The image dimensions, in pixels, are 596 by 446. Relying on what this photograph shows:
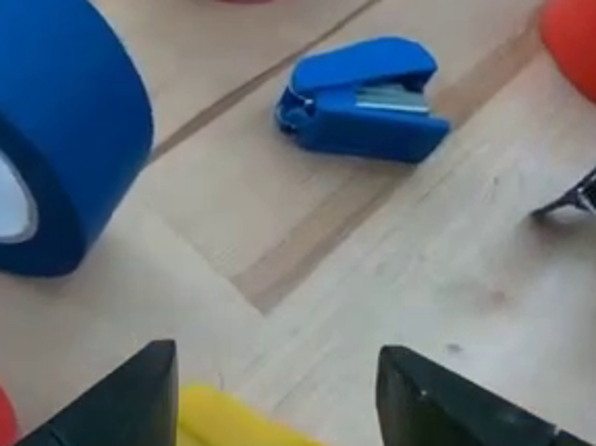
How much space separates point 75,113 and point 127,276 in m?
0.05

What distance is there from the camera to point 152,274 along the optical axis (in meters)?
0.14

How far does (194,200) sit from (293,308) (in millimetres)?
33

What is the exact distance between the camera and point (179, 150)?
15.8cm

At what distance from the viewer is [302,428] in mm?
134

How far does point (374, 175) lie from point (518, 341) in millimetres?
52

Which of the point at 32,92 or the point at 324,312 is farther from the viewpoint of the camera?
the point at 324,312

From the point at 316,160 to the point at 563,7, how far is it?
0.324 feet

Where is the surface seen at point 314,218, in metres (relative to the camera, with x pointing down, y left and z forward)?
(-0.001, -0.003, 0.160)

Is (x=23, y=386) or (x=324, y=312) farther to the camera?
(x=324, y=312)

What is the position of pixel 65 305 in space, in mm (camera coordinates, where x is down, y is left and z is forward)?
(17, 47, 130)

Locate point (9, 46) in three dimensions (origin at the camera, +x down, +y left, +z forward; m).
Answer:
(-0.024, 0.039, 0.089)

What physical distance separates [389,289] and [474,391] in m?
0.07

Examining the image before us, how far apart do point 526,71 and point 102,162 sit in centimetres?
14.9

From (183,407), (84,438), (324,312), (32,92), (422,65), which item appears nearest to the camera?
(84,438)

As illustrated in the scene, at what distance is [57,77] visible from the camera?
0.09 metres

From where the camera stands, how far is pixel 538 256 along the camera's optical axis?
17.5 centimetres

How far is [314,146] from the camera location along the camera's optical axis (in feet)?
0.55

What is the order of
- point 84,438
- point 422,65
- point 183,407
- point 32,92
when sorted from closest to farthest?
point 84,438, point 32,92, point 183,407, point 422,65

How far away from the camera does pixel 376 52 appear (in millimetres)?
170

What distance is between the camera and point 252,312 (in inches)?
5.63

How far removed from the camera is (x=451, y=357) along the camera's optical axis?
6.01 inches

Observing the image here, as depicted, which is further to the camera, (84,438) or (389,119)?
(389,119)
